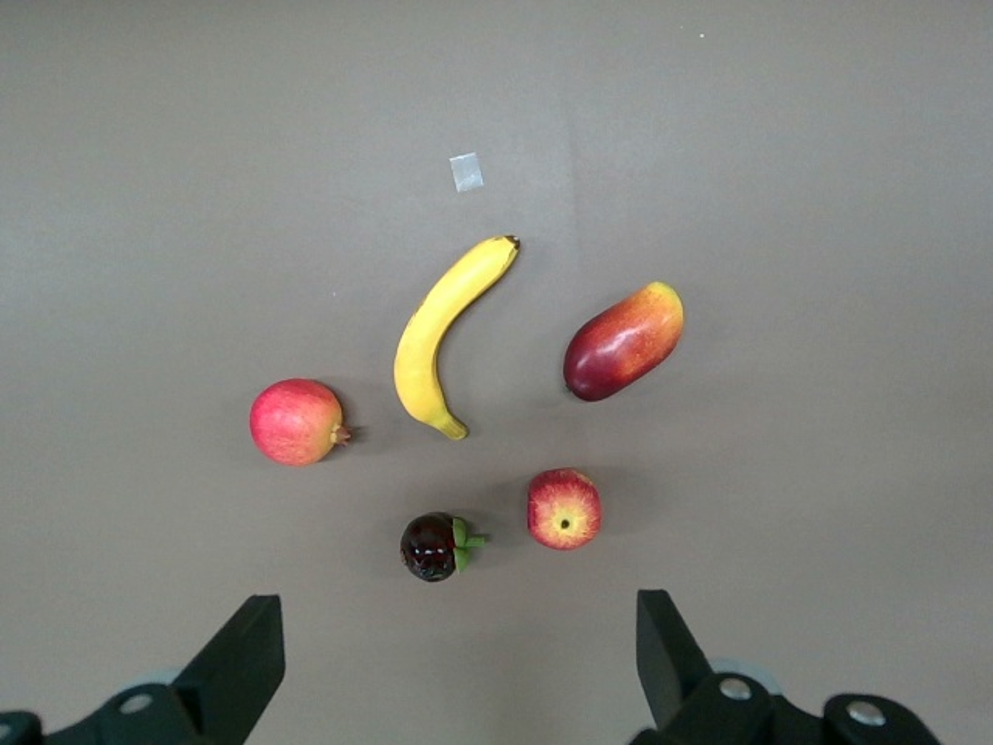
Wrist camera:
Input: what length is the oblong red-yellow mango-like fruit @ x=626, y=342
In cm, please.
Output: 11.5 centimeters
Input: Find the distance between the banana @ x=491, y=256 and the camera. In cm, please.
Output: 51.0 centimeters
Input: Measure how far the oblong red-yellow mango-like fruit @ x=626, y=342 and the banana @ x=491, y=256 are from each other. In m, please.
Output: 0.134 meters
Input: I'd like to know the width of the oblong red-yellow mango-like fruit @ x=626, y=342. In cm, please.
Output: 6.3 centimeters
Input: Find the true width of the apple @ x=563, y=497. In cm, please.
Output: 6.3 centimeters
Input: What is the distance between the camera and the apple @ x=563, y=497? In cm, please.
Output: 51.9 centimeters
